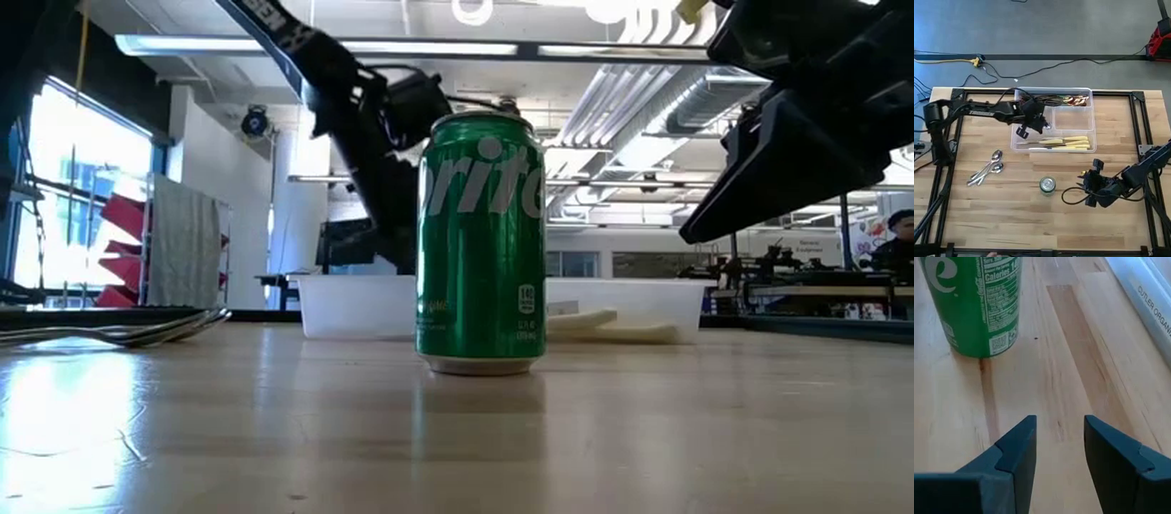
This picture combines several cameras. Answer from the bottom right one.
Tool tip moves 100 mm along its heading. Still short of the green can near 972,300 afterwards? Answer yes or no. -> no
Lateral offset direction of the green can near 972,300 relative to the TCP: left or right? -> left
